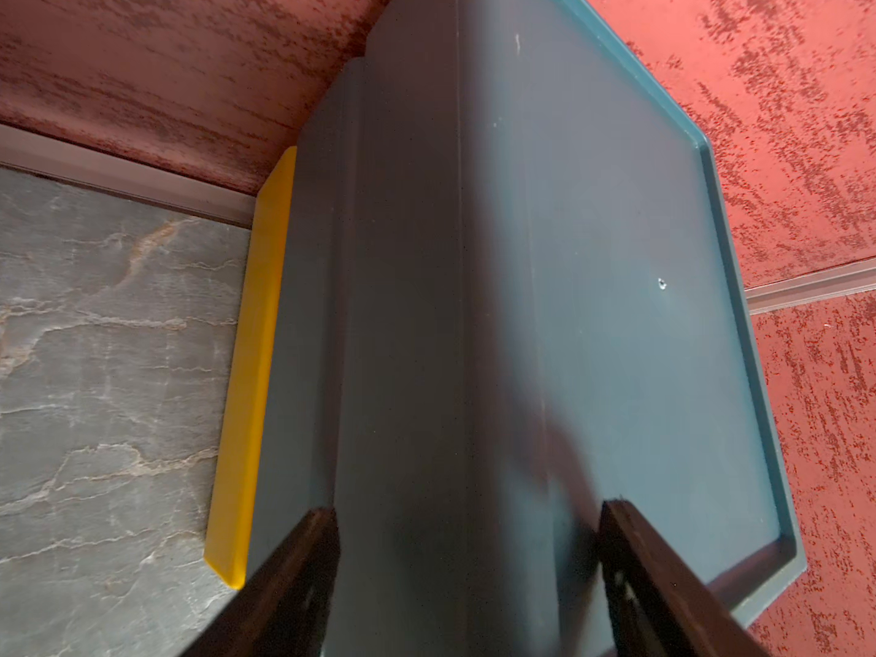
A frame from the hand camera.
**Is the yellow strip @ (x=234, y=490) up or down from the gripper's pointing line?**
down

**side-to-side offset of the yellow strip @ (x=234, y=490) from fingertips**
left: 0.109 m

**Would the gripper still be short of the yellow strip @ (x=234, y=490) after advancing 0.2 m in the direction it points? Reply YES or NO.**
NO

